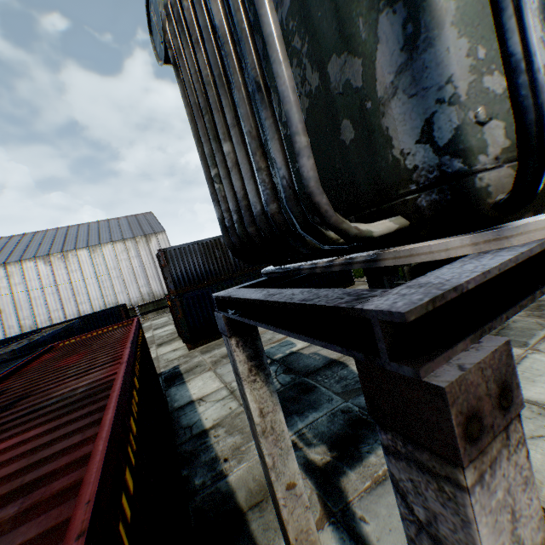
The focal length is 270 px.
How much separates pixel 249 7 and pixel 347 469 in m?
6.19

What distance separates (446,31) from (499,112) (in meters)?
0.43

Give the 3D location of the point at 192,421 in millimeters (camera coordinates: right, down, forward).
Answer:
(-2225, 4152, 7613)

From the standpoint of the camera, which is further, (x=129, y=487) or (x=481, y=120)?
(x=129, y=487)

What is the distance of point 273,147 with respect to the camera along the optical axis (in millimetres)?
1410

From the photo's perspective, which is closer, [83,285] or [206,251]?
[206,251]

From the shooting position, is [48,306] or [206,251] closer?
[206,251]

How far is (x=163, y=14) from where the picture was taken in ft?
7.88

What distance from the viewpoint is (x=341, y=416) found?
6.04m

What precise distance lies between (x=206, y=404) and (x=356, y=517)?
5.52 metres

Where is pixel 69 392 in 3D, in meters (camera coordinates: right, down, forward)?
(-2.65, 1.56, 3.56)

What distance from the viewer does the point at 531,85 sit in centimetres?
87

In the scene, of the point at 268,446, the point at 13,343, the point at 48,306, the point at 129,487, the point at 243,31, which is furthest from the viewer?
the point at 48,306

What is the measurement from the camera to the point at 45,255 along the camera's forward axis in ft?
113

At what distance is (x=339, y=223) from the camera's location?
1.28 meters

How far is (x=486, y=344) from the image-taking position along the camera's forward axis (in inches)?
32.3

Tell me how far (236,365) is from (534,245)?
7.89 ft

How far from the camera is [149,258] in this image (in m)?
38.9

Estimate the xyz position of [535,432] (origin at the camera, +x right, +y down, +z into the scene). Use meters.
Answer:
(4.21, 2.56, 4.37)

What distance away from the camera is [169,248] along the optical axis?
55.9ft

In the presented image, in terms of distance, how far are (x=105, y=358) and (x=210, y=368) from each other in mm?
6755

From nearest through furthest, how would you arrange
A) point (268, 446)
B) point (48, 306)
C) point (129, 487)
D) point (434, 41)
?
point (434, 41) → point (129, 487) → point (268, 446) → point (48, 306)

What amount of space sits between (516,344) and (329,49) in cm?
847
